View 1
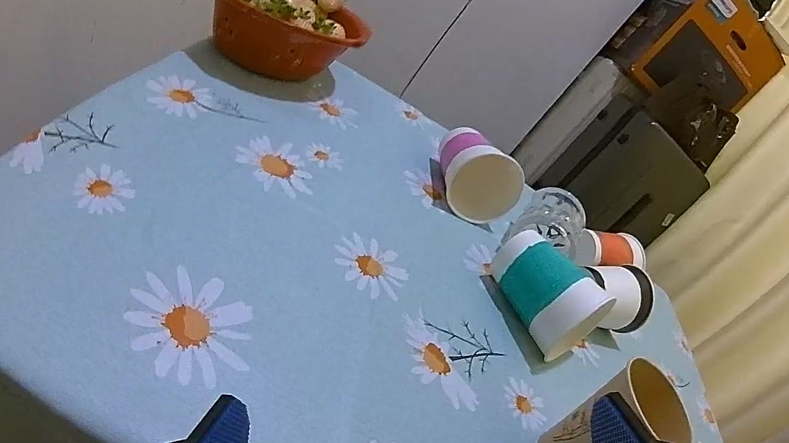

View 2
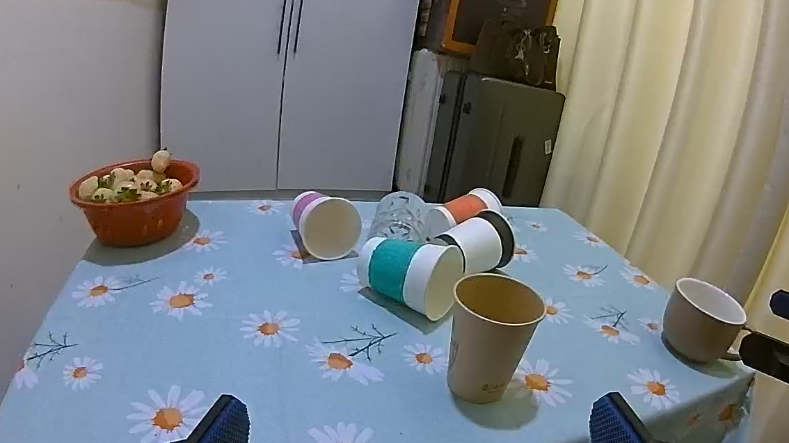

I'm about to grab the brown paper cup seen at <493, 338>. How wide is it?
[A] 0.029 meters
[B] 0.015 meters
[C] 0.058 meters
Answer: C
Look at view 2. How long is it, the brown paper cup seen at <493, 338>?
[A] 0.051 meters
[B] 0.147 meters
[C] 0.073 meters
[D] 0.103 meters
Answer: D
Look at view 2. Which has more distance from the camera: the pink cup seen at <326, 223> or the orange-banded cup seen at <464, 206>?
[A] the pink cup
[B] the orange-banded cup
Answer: B
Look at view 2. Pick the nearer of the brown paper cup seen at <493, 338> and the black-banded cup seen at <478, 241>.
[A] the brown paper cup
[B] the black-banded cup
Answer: A
